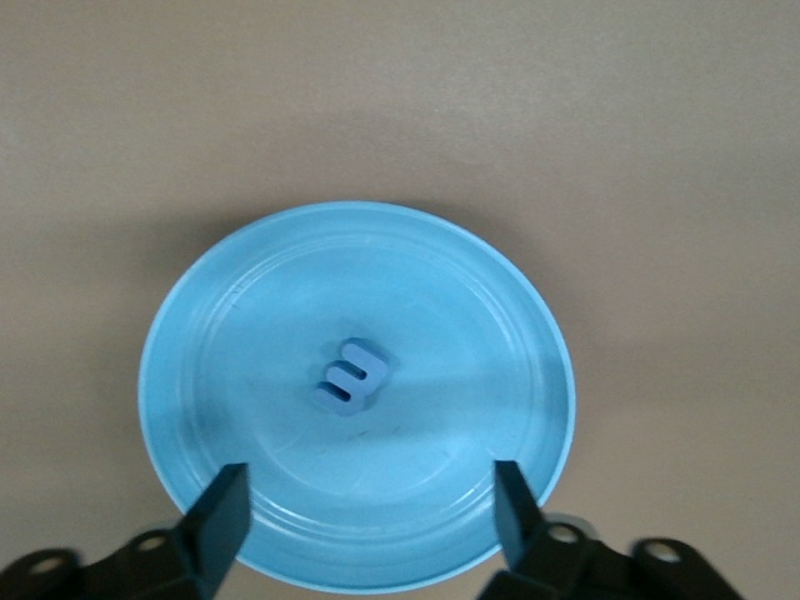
Q: Estimate the straight-line distance from the gripper tips to the blue plate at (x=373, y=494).
A. 15.7 centimetres
B. 9.8 centimetres
C. 6.2 centimetres
A: B. 9.8 centimetres
